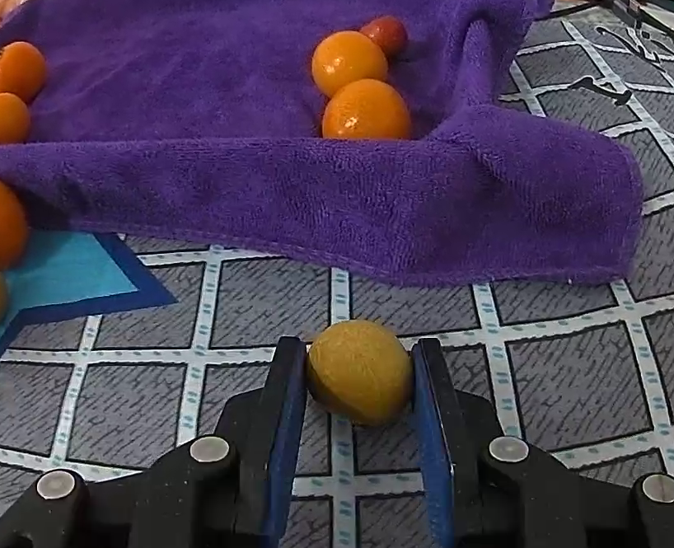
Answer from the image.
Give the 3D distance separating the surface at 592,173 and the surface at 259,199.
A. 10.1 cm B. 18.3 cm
A
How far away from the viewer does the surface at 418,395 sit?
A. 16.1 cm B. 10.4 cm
B
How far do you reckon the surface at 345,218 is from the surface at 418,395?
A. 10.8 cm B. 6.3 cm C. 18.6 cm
B
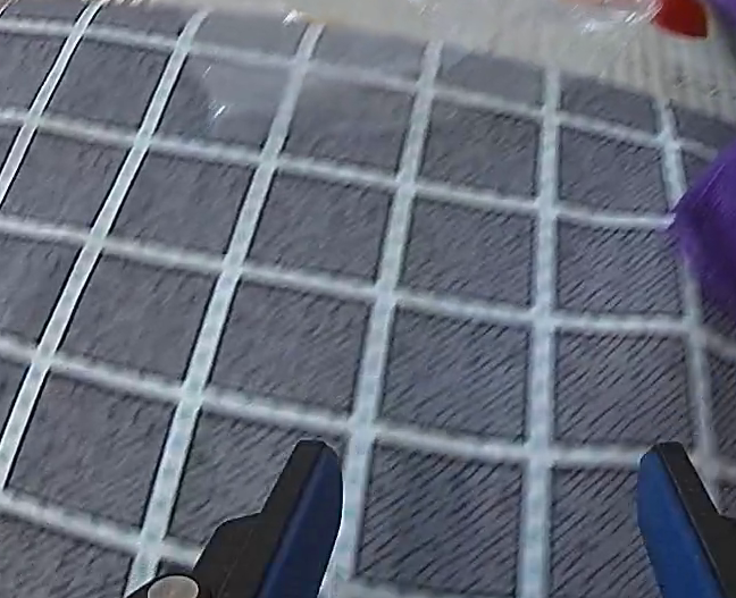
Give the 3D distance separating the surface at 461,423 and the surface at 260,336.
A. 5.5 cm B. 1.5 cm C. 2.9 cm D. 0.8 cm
A
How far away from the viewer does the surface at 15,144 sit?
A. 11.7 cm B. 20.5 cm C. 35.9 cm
B
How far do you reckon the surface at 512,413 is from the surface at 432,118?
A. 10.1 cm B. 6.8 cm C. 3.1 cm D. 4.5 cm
A
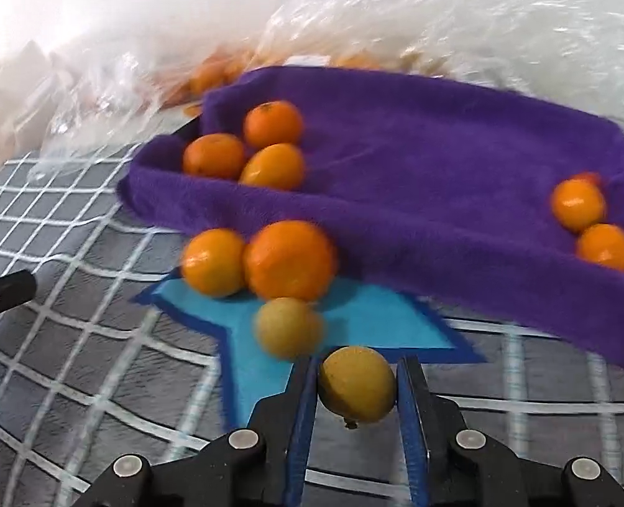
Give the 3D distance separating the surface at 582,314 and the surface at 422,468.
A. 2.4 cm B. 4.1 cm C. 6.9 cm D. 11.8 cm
D
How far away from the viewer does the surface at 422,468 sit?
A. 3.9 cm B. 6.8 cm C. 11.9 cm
B
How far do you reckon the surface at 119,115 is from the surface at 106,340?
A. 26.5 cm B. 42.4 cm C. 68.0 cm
A
